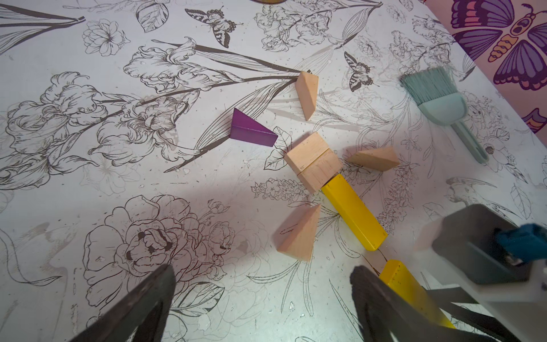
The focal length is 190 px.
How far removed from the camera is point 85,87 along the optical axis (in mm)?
235

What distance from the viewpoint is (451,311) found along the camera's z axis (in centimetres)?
18.9

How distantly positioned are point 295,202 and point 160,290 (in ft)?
0.590

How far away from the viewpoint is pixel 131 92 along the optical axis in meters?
0.246

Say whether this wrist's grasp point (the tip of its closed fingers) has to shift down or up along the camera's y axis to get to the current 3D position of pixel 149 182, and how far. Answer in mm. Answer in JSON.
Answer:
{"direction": "up", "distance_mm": 35}

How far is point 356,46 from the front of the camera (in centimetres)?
38.8

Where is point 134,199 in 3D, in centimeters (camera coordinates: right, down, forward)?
(-13.7, 3.2, 20.4)

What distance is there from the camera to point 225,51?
30.5cm

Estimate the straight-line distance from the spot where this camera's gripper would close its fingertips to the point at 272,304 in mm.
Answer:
132

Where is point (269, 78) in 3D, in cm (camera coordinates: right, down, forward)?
(0.8, -13.3, 30.6)

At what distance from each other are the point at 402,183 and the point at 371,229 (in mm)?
107

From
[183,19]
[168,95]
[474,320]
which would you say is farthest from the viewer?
[183,19]

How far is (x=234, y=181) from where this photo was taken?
0.767 ft

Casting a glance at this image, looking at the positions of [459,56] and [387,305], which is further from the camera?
[459,56]

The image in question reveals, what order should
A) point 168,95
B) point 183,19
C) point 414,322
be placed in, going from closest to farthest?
point 414,322 → point 168,95 → point 183,19

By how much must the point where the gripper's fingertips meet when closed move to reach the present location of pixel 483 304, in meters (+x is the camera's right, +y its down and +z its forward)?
(0.131, 0.026, 0.020)

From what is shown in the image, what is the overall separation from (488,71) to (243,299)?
29.62 inches

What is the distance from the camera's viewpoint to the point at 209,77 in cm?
28.1

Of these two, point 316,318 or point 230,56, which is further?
point 230,56

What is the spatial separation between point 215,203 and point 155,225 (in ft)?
0.209

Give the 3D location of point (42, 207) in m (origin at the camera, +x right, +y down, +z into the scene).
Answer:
(-0.214, 0.036, 0.184)

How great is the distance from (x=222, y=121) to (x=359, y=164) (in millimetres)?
206

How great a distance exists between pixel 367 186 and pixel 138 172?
0.966ft

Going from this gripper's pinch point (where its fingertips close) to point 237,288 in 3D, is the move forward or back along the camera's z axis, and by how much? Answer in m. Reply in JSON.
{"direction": "forward", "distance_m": 0.101}

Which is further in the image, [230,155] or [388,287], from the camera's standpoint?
[230,155]

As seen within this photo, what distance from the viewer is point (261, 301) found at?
19.7 cm

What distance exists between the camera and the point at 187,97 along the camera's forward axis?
26.1 cm
